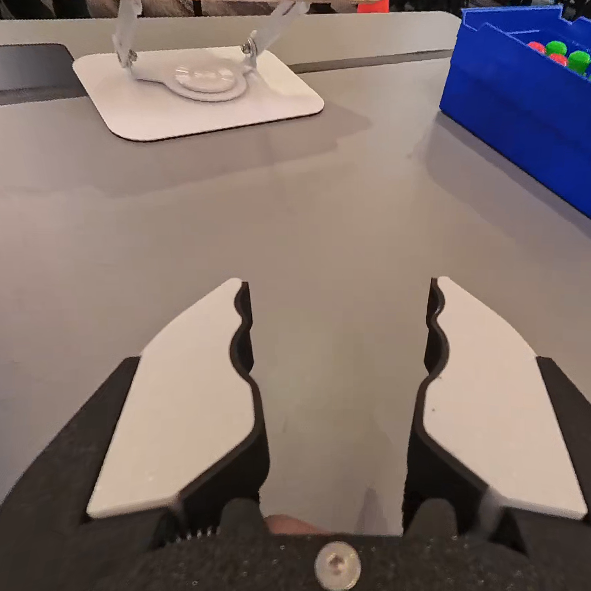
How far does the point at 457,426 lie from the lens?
0.223 feet

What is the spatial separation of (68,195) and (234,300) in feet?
0.850

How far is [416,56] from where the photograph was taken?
568mm

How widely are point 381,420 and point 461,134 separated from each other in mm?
380

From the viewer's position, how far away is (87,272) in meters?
0.268

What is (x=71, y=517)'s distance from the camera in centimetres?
6.2

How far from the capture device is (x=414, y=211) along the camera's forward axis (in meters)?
0.337

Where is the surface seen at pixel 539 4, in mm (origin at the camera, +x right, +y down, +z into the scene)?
(2440, -2880, 3494)

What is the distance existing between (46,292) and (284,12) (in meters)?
0.335

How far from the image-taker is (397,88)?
0.492m

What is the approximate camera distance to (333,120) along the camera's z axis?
42.3 cm

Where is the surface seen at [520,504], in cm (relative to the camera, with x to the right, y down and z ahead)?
(3.6, 3.4, 5.5)

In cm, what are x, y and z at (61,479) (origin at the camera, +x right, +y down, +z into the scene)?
(-3.9, 3.1, 6.8)

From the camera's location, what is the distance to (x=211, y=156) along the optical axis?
1.176 ft

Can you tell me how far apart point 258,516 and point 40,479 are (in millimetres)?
39

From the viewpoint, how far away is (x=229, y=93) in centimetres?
41.6
